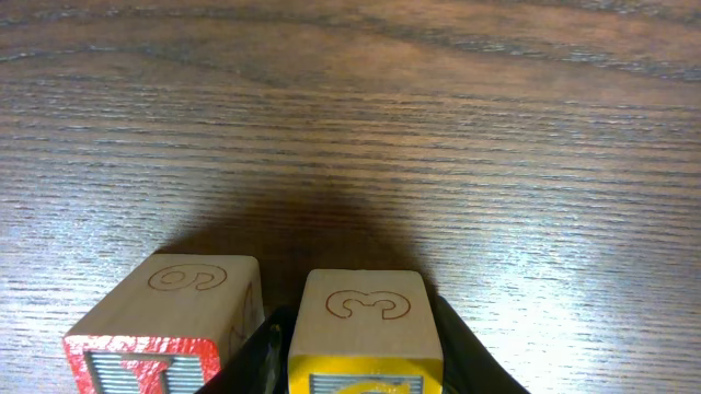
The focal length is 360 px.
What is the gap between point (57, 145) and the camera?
3.34 inches

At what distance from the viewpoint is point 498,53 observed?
0.074 meters

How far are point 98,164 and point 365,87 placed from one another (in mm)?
68

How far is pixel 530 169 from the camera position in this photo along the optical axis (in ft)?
0.272

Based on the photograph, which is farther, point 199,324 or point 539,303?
point 539,303

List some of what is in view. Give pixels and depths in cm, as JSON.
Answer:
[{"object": "yellow-edged block", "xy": [356, 312], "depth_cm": 7.9}, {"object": "red-edged block", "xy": [181, 294], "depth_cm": 7.8}]

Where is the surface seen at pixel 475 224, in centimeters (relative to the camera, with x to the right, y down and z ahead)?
(3.1, 0.7, 8.9)

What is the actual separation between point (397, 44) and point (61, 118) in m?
0.079

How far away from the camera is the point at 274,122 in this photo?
0.081 m

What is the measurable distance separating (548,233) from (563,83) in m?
0.036

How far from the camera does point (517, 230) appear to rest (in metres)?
0.089

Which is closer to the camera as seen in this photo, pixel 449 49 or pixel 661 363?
pixel 449 49

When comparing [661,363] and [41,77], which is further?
[661,363]

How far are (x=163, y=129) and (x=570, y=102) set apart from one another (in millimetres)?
92

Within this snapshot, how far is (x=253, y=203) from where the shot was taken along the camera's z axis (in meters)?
0.088

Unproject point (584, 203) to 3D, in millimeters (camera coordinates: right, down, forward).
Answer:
(57, 1, 86)

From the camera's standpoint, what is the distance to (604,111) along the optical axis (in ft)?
0.256

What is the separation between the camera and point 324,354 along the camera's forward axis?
6.9cm
